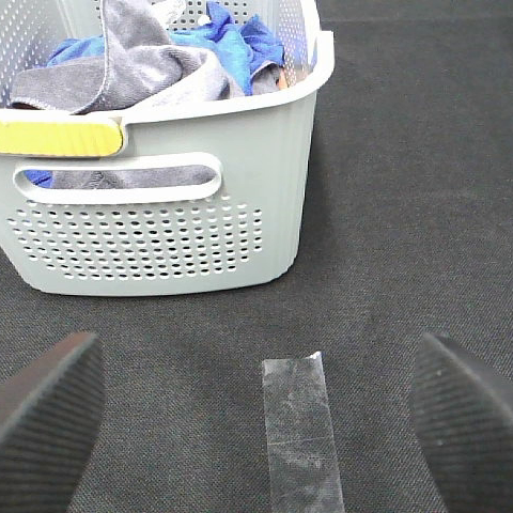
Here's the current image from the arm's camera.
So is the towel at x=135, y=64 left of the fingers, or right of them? Compared with the jaws, the towel at x=135, y=64 is off to the left.
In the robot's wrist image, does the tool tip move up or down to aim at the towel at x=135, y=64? In the gripper's camera frame, the direction toward the towel at x=135, y=64 is up.
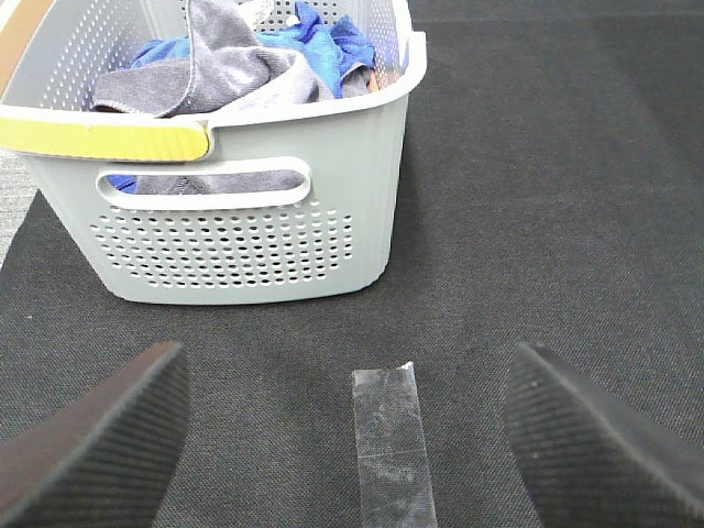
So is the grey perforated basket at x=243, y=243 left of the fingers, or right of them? Compared with the jaws, the grey perforated basket at x=243, y=243 is off to the left.
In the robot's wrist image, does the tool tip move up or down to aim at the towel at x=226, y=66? In the gripper's camera frame, the direction toward the towel at x=226, y=66 is up.
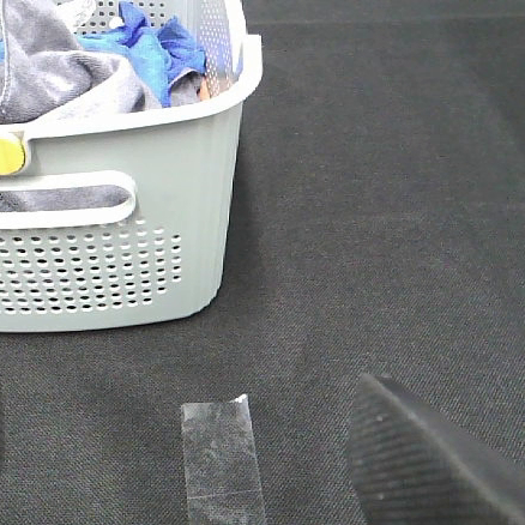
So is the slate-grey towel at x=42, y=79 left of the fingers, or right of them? Compared with the jaws, the slate-grey towel at x=42, y=79 is off to the left.
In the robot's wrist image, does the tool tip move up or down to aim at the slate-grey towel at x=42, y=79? In the gripper's camera frame, the direction toward the slate-grey towel at x=42, y=79 is up.
